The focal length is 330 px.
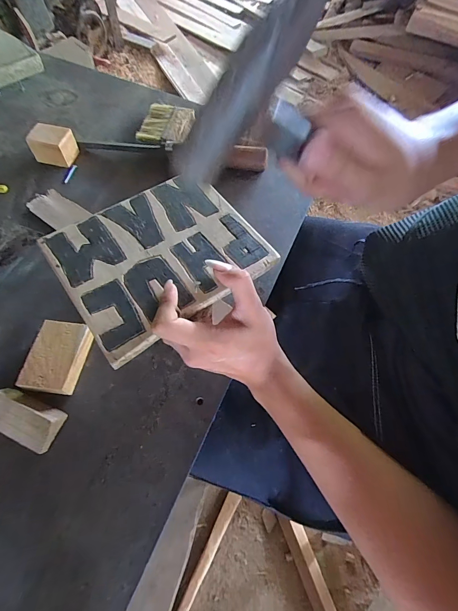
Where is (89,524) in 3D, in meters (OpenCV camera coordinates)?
(-0.123, 0.193, 0.287)

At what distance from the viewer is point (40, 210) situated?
43.5cm

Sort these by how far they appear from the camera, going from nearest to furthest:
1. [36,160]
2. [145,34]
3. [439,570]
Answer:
[439,570] → [36,160] → [145,34]

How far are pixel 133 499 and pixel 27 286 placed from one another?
266mm

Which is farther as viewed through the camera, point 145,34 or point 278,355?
point 145,34

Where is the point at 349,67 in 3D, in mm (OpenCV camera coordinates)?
(746, -1481, 2032)

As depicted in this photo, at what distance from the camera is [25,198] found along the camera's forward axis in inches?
17.61

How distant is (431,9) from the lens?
5.436 feet

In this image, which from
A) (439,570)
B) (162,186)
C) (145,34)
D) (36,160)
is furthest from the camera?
(145,34)

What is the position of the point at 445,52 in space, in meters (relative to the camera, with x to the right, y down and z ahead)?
(1.218, -1.423, 1.838)

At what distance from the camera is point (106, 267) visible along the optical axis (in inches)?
11.70

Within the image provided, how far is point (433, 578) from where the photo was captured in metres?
0.200

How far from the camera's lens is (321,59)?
2.023 metres

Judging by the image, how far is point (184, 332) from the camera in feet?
0.858

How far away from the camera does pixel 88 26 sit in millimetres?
1735

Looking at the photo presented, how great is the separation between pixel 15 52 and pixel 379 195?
64.0cm

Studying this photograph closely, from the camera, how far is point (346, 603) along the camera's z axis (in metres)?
0.822

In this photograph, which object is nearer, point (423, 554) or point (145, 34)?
point (423, 554)

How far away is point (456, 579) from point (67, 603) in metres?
0.283

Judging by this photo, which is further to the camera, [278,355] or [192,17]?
[192,17]

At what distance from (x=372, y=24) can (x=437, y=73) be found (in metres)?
0.530

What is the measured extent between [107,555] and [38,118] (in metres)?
0.609

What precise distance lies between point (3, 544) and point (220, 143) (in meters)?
0.353
